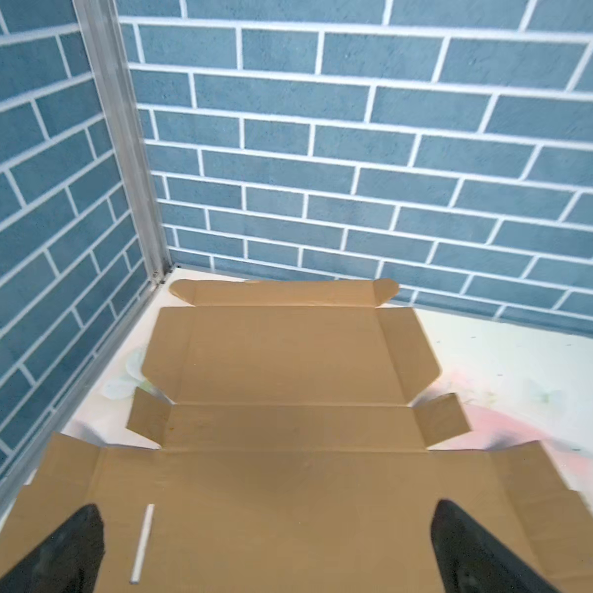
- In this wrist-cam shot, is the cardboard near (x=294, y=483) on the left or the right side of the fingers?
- Right
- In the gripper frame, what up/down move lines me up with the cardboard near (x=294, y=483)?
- 190 mm down
